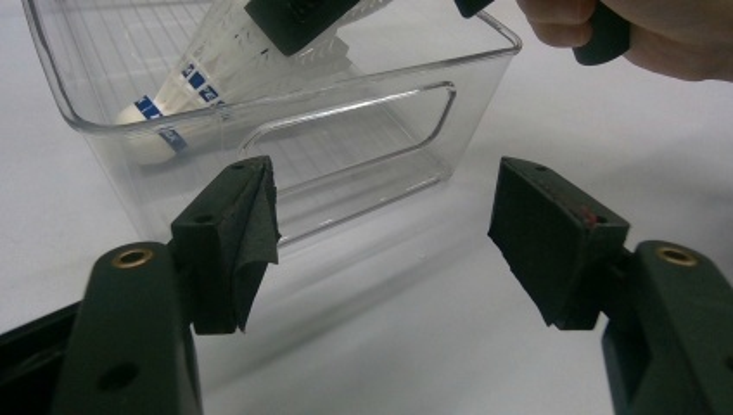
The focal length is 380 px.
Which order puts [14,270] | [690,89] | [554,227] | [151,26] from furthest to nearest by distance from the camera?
[690,89]
[151,26]
[14,270]
[554,227]

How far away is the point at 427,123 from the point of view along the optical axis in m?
0.236

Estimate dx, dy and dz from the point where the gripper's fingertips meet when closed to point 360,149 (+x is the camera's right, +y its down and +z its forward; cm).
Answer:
(-0.8, -2.8, 10.4)

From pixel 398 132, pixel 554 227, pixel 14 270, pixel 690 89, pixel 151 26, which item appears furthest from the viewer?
pixel 690 89

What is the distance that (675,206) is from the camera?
234 mm

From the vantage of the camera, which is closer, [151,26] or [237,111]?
[237,111]

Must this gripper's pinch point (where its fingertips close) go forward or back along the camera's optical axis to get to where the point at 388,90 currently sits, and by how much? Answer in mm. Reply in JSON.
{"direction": "forward", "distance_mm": 21}

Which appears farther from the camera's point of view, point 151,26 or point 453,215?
point 151,26

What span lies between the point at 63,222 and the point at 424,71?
157 mm

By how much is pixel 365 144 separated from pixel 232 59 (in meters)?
0.085

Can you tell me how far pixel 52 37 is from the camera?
0.225 m

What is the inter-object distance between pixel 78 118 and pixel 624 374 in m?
0.125

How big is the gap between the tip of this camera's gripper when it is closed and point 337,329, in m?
0.068

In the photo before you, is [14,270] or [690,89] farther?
[690,89]

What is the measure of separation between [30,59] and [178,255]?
8.84 inches

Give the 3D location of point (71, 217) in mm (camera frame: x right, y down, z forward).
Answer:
(-124, 4, 156)

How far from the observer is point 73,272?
0.465ft

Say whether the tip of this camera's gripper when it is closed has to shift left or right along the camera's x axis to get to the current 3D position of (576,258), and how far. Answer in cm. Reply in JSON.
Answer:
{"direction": "right", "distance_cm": 3.9}

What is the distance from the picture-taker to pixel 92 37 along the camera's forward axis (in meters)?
0.232

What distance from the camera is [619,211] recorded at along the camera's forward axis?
222mm

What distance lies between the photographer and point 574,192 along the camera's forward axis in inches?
3.43

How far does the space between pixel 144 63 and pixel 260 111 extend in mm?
171

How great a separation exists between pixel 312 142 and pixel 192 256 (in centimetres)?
14.1

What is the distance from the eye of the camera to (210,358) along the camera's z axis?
0.436 feet

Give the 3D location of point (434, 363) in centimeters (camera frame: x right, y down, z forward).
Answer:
(2.6, 6.1, 14.6)

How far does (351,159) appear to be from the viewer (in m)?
0.205

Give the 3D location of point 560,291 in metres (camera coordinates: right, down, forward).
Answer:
(0.043, 0.018, 0.082)
